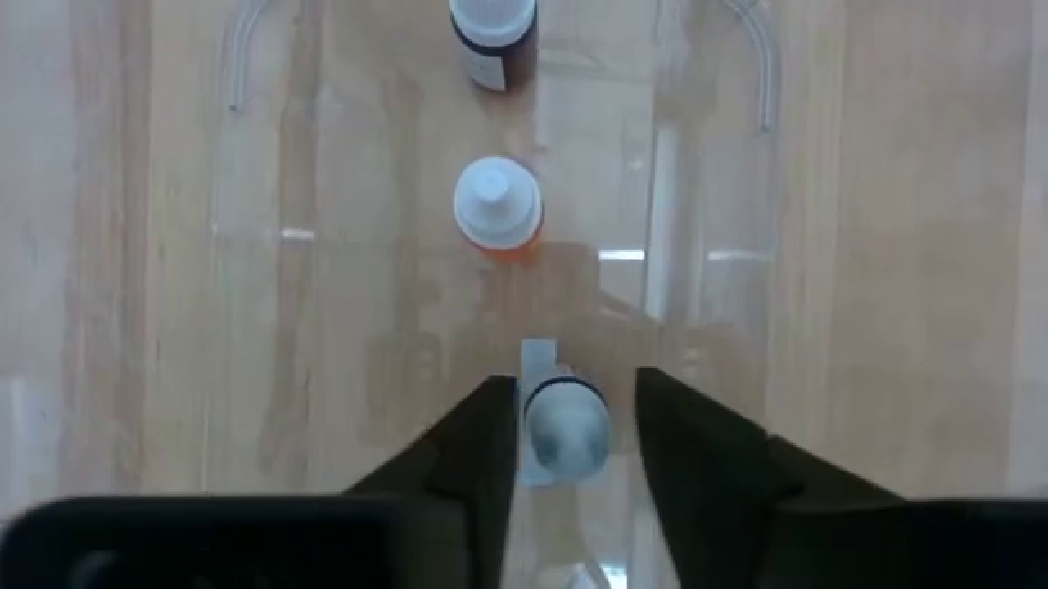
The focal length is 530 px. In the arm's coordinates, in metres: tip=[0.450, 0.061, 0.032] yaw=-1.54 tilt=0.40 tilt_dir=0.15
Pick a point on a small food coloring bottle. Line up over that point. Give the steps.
Small food coloring bottle: at (564, 429)
Where the gripper would land: (577, 387)
Offset right in the image ≈ -0.003 m
Offset up in the image ≈ -0.007 m
Image right, in the arm's axes = (cos(yaw), sin(yaw)) = (cos(-1.54), sin(-1.54)) = (0.031, -1.000)
Image up, in the arm's axes = (-sin(yaw), cos(yaw)) = (1.000, 0.031)
Move = offset right × image right + offset up × image up = -0.003 × (0.031, -1.000) + (-0.007) × (1.000, 0.031) = (-0.007, 0.003) m
Goal = tip + move = (0.450, 0.061) + (-0.007, 0.003) = (0.443, 0.064) m
Distance to move = √((-0.007)² + 0.003²) = 0.008 m
Lined up already (within 0.02 m)? 0.008 < 0.02, so yes
